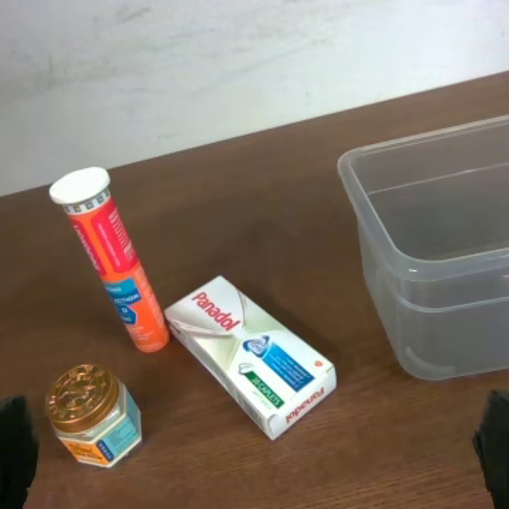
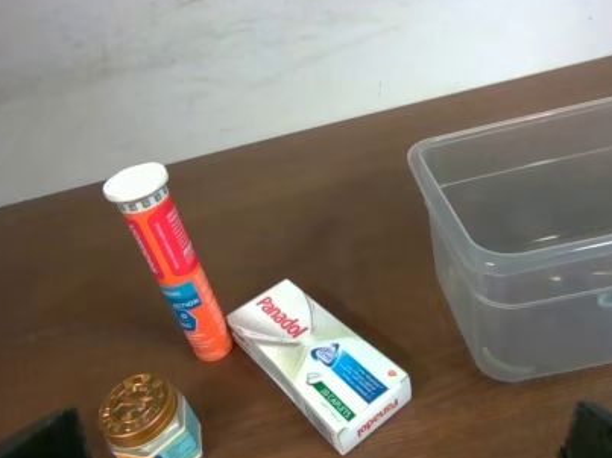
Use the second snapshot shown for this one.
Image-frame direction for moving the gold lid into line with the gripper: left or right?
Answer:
right
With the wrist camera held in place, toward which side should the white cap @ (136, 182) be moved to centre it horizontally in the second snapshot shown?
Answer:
right
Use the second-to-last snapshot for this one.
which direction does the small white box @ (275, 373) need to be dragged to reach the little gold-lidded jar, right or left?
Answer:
left
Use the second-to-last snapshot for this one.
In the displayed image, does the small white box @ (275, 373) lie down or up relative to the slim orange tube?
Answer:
down
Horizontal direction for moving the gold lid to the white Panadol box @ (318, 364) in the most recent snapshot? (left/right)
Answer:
right
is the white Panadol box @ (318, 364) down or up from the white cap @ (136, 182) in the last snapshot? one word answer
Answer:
down
